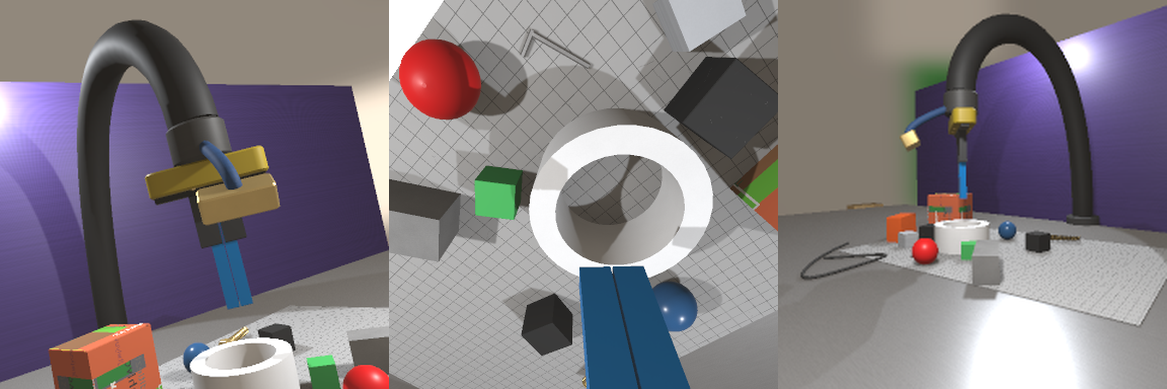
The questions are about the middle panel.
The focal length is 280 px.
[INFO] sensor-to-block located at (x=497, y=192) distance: 18.3 centimetres.
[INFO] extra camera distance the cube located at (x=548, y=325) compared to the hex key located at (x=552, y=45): 6.7 centimetres.
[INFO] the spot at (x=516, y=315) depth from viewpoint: 27.5 centimetres.
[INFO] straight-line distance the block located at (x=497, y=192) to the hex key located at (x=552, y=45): 9.7 centimetres.
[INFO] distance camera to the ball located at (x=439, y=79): 13.8 centimetres.
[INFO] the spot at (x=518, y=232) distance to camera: 23.0 centimetres.
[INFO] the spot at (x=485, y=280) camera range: 25.3 centimetres.
